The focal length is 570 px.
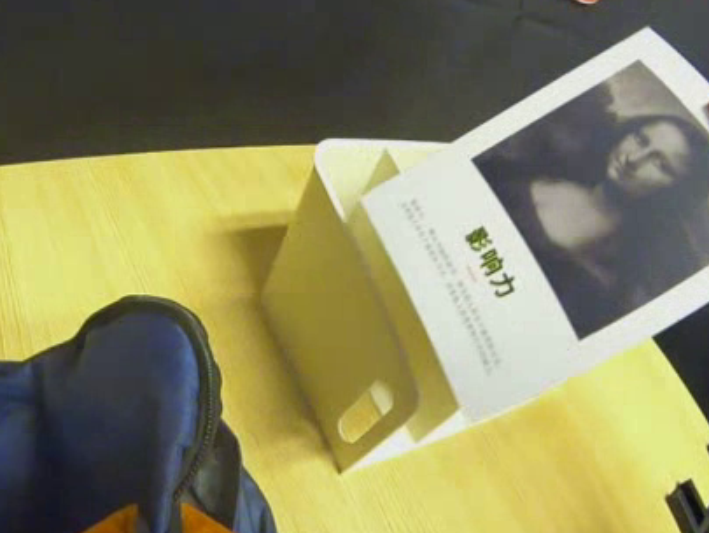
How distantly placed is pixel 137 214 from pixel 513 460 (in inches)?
20.24

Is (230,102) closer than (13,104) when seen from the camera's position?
No

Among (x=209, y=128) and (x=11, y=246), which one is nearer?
(x=11, y=246)

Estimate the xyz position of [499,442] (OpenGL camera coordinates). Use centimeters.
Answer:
(17.1, -20.7, -57.5)

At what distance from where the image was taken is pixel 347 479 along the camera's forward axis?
0.470m

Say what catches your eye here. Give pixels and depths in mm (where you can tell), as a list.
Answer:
- book (585, 227)
- wooden table (77, 227): 528 mm

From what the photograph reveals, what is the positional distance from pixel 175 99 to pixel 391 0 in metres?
0.282

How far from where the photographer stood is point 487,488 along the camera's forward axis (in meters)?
0.529

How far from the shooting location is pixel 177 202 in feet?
2.003

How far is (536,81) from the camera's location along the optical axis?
887mm

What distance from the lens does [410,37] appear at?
25.77 inches

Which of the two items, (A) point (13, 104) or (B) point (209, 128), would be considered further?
(B) point (209, 128)

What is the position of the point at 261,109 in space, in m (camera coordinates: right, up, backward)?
(-0.103, 0.218, -0.658)

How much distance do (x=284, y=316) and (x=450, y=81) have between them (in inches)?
19.10

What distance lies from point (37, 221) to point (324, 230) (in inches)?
11.94

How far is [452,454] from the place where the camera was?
0.537m

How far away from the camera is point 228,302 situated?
54.6 cm

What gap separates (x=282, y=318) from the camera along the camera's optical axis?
0.530m
